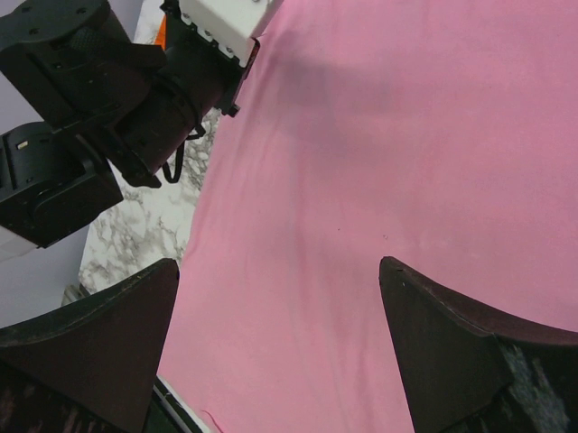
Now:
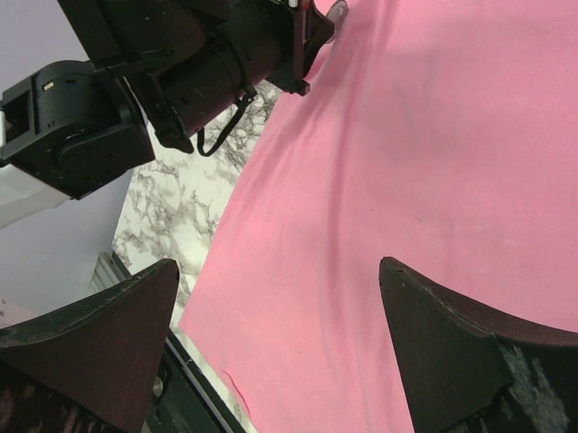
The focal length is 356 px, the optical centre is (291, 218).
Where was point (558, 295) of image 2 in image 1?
[523, 306]
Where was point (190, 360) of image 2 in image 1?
[168, 393]
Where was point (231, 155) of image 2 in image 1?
[195, 179]
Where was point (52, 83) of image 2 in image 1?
moved
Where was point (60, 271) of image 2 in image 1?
[24, 309]
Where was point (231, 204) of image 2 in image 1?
[198, 229]
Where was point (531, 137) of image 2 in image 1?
[485, 151]
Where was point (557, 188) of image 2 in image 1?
[513, 200]
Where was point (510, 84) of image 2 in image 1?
[461, 99]
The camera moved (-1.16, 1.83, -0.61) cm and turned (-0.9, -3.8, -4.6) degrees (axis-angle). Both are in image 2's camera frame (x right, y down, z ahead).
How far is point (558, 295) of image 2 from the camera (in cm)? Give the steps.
Same point in image 1: (523, 306)
Lens distortion: small
Corrected for the turn = (523, 306) rotated by (0.9, 3.8, 4.6) degrees = (549, 324)
Disparity in y = 324 − 295 = 29 px
Pixels from centre = 324 − 218 = 106 px
Depth = (focal length × move down − pixels from centre × move ahead) / disparity = (356 × 1.83 − 106 × (-0.61)) / 29 = (651.48 − (-64.66)) / 29 = 716.14 / 29 = 24.7 cm
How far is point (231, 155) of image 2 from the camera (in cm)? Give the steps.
Same point in image 1: (195, 179)
Lens distortion: small
Corrected for the turn = (195, 179) rotated by (0.9, 3.8, 4.6) degrees = (223, 167)
Disparity in y = 167 − 155 = 12 px
Pixels from centre = 167 − 218 = -51 px
Depth = (focal length × move down − pixels from centre × move ahead) / disparity = (356 × 1.83 − (-51) × (-0.61)) / 12 = (651.48 − 31.11) / 12 = 620.37 / 12 = 51.7 cm
